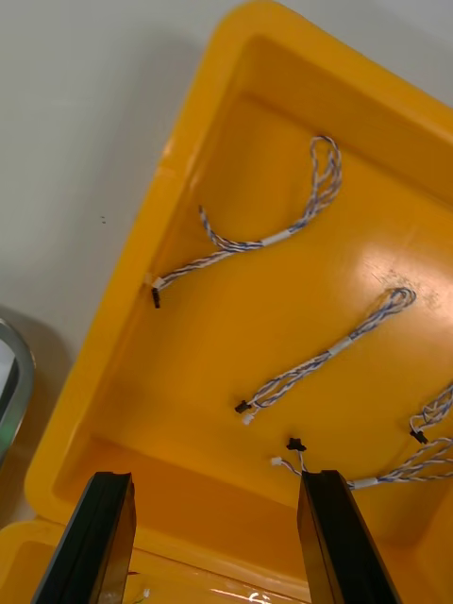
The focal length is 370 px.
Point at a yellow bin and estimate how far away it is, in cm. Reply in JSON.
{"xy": [167, 399], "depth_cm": 28.0}
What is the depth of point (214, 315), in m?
0.269
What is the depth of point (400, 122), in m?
0.203
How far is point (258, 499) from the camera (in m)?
0.300
